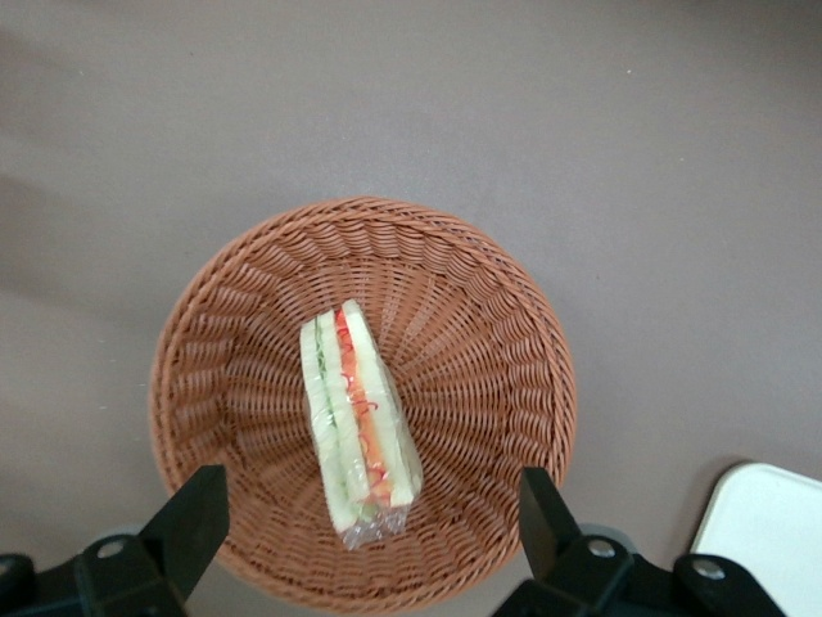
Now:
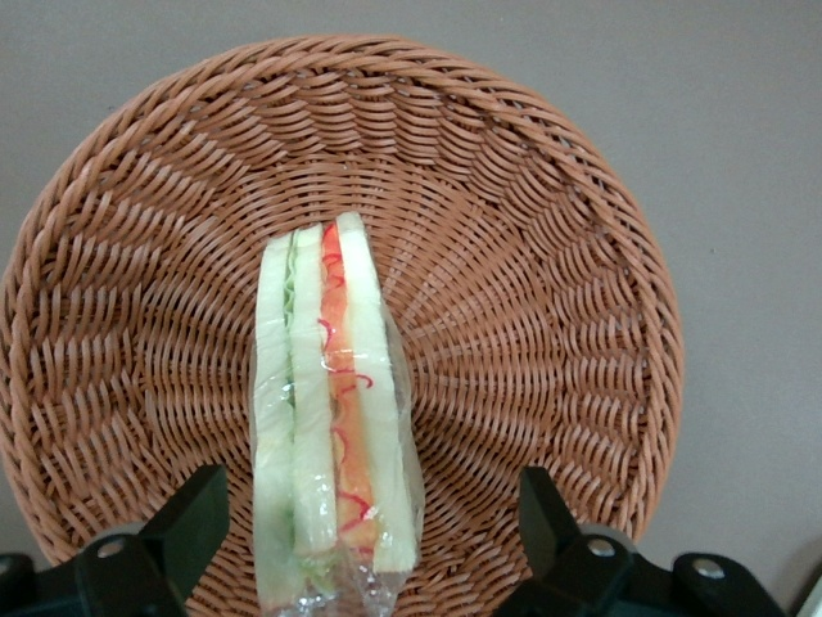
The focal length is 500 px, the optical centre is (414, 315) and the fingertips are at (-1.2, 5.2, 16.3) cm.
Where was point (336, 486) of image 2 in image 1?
[365, 465]
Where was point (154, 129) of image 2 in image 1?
[226, 274]
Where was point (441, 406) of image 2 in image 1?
[428, 412]
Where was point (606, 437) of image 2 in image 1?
[537, 415]
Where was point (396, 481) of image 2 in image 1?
[396, 457]
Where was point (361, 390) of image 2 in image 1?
[372, 411]
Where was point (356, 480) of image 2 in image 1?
[375, 460]
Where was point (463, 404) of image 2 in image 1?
[442, 408]
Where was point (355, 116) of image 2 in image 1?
[343, 239]
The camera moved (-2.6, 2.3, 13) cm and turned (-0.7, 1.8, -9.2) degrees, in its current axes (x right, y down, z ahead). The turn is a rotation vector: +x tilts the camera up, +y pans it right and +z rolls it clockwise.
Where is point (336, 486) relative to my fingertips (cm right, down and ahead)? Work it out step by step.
Match in image 1: (365, 465)
Lens distortion: small
Corrected for the turn = (365, 465) rotated by (0.7, -1.8, 9.2) degrees = (326, 448)
Parallax in y = 448 - 486 = -38 px
Pixels from centre = 448 - 315 = 133 px
Depth = (focal length * move down - pixels from centre * move ahead) / parallax = (500 * 2.3 - 133 * 13) / (-38) = (1150 - 1729) / (-38) = -579 / (-38) = 15.2 cm
Right of the camera = (x - centre x) * depth / focal length = (336 - 414) * 15.2 / 500 = -2.4 cm
Down from the camera = (y - centre y) * depth / focal length = (486 - 315) * 15.2 / 500 = 5.2 cm
From the fingertips = (right, down, depth) - fingertips = (-2.4, 5.2, 15.2) - (-1.2, 5.2, 16.3) = (-1.2, 0.0, -1.1) cm
Would the fingertips close on that exact spot? yes
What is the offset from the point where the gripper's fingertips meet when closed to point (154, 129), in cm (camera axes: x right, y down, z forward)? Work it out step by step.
Match in image 1: (226, 274)
Lens distortion: small
Corrected for the turn = (226, 274) rotated by (0.7, -1.8, 9.2) degrees = (217, 236)
Parallax in y = 236 - 129 = 107 px
Pixels from centre = 236 - 315 = -79 px
Depth = (focal length * move down - pixels from centre * move ahead) / parallax = (500 * 2.3 - (-79) * 13) / 107 = (1150 - (-1027)) / 107 = 2177 / 107 = 20.3 cm
Right of the camera = (x - centre x) * depth / focal length = (154 - 414) * 20.3 / 500 = -10.6 cm
Down from the camera = (y - centre y) * depth / focal length = (129 - 315) * 20.3 / 500 = -7.6 cm
From the fingertips = (right, down, depth) - fingertips = (-10.6, -7.6, 20.3) - (-1.2, 5.2, 16.3) = (-9.4, -12.8, 4.0) cm
Would the fingertips close on that exact spot? no
